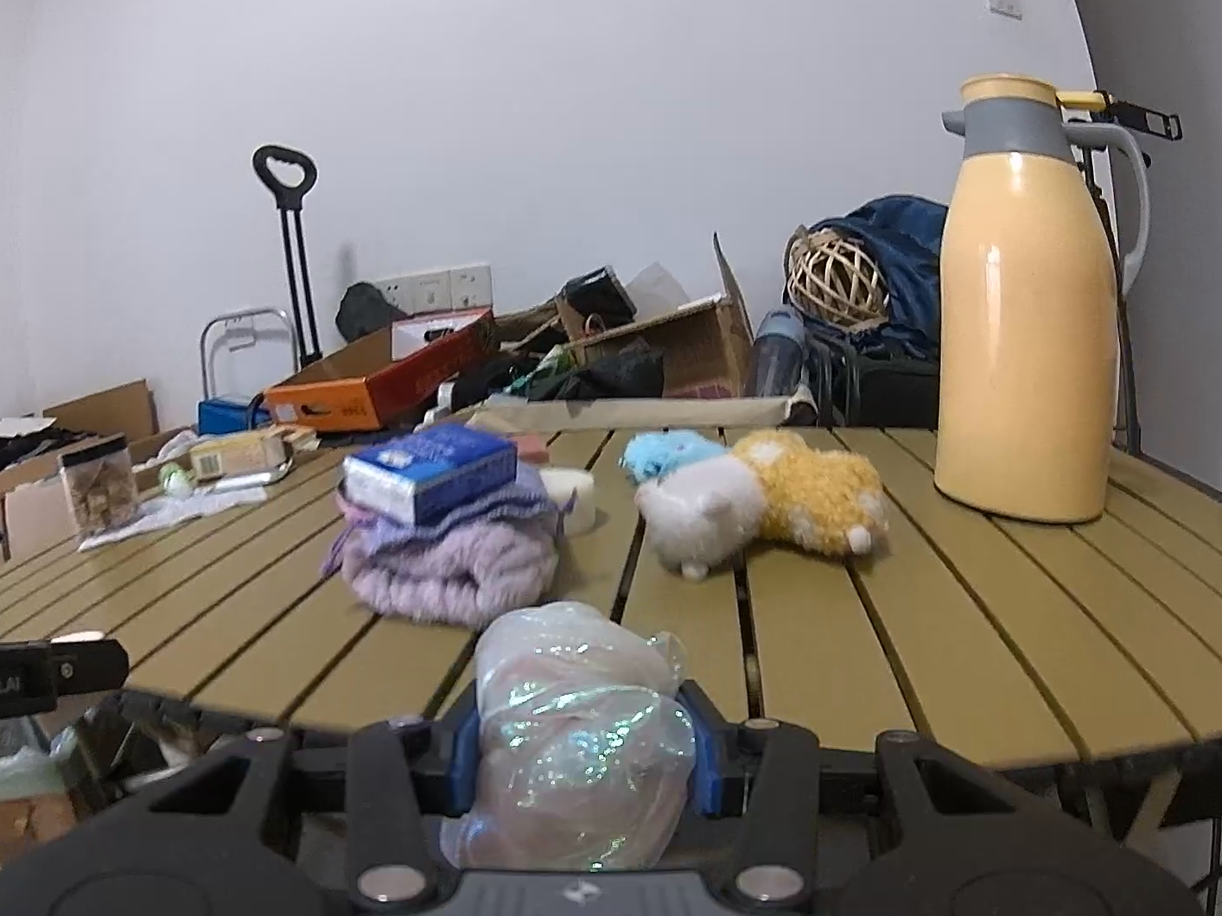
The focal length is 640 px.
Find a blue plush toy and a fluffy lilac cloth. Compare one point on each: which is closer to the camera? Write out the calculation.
Blue plush toy: at (652, 455), depth ~ 47.1 cm
Fluffy lilac cloth: at (488, 561), depth ~ 28.4 cm
Comparison: 28.4 < 47.1
Answer: fluffy lilac cloth
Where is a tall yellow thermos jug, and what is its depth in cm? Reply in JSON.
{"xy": [1026, 404], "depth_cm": 34.5}
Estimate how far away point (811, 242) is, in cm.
100.8
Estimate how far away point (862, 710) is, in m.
0.212
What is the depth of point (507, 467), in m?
0.335
